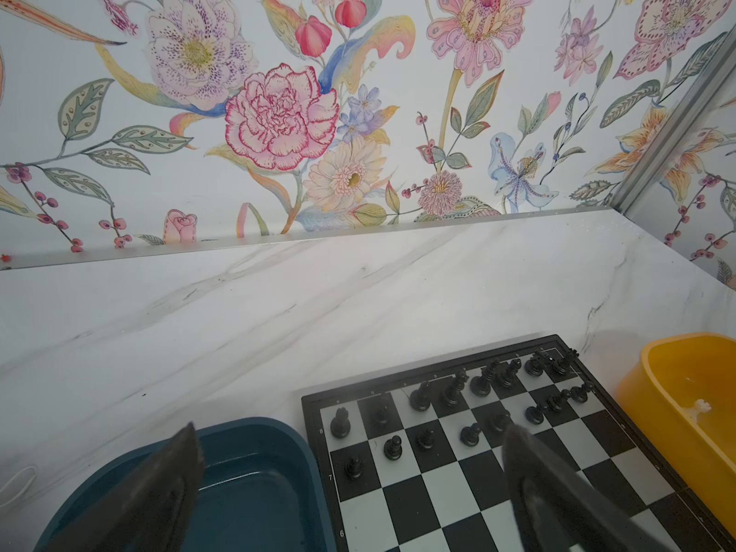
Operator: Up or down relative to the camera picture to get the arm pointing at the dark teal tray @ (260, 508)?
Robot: Down
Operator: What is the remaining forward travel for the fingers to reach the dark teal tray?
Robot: About 8.0 centimetres
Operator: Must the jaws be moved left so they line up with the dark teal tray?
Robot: Yes
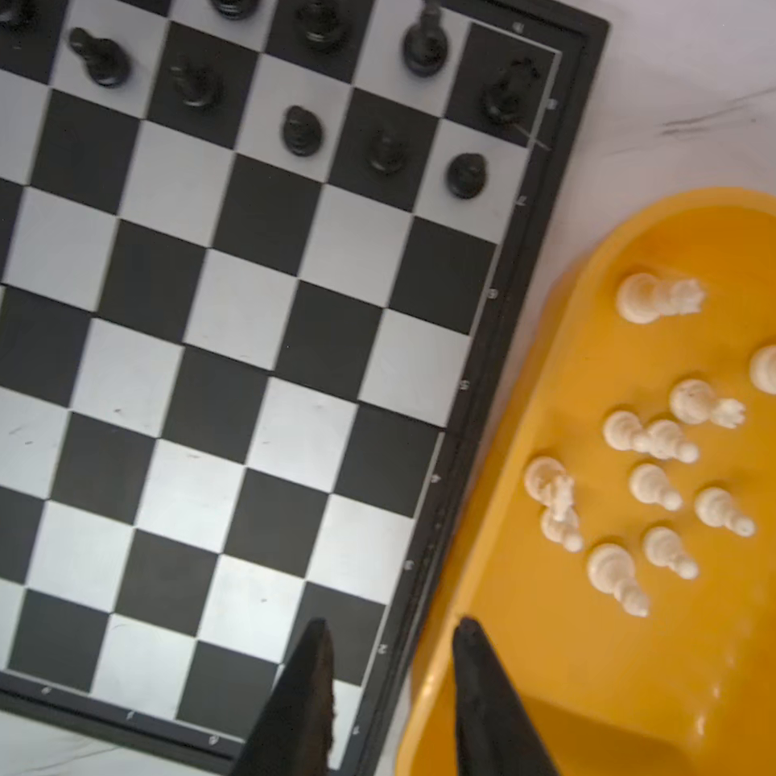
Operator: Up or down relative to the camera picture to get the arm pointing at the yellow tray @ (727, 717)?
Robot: Down
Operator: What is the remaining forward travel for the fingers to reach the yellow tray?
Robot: About 8.2 centimetres
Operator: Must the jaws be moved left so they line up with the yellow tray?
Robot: No
